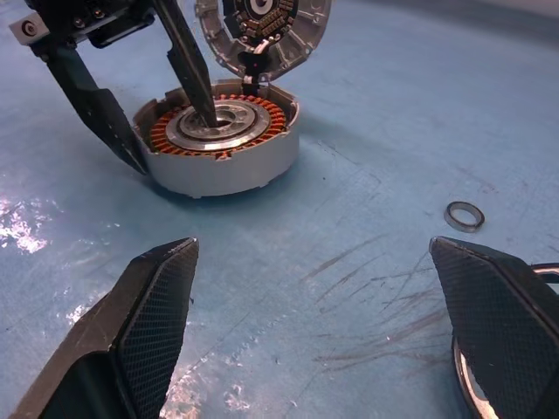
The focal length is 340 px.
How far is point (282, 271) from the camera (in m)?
0.165
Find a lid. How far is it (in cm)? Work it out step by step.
Position in the image: (280, 30)
Edges: (206, 41), (320, 41)
Apparent size = 320 - 206 = 114 px
Actual size ≈ 8.2 cm
Depth = focal length · actual size / apparent size = 340 · 8.2 / 114 = 24.5 cm
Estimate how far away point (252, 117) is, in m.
0.205
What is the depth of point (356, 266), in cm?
16.7
